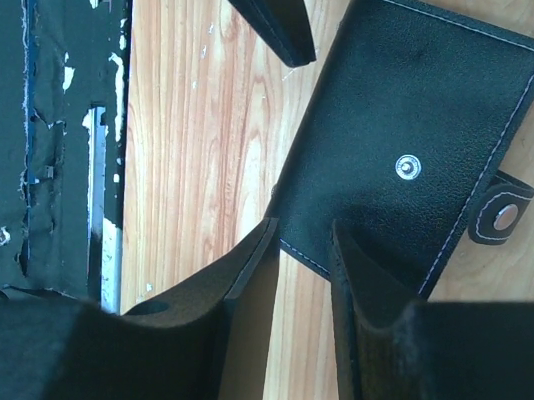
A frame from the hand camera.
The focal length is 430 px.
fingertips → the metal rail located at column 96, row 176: 5.7 in
